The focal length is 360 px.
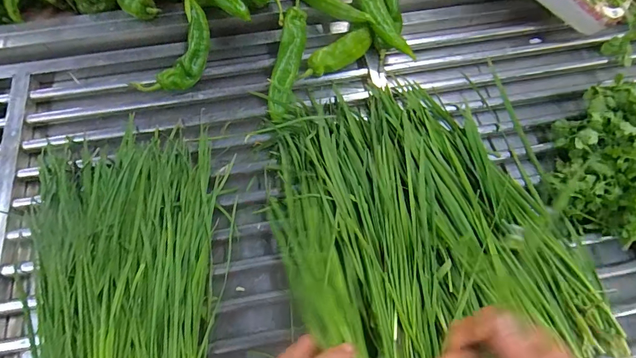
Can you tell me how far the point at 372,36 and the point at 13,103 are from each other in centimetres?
58.1

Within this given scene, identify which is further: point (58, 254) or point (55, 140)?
point (55, 140)

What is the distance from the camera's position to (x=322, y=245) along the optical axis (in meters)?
0.417

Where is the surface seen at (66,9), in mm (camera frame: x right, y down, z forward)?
(-473, -318, 670)

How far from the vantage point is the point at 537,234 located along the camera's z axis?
46.4cm

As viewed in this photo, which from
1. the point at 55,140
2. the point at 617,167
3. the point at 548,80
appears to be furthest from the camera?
the point at 548,80

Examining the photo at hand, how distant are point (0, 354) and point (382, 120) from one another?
1.878 feet

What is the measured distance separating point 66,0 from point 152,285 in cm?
58.4

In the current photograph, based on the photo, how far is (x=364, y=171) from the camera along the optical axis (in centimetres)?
47.4

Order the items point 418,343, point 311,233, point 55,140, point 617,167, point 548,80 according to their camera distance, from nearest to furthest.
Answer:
point 418,343 → point 311,233 → point 617,167 → point 55,140 → point 548,80

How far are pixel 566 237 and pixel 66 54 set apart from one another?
0.827 m

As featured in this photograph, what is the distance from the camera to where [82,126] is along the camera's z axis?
1.852 ft

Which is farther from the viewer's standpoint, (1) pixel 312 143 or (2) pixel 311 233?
(1) pixel 312 143

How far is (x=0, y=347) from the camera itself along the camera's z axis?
1.439 ft

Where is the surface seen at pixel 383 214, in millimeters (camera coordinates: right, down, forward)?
(79, 43, 439)

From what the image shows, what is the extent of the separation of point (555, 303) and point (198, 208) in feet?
1.502

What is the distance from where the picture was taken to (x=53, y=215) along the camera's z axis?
470mm

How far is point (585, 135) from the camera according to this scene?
0.502m

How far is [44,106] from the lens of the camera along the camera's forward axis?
589mm

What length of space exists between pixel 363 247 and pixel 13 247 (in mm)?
465

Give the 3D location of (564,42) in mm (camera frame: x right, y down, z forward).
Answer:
(433, -240, 635)

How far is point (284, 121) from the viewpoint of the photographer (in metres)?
0.543
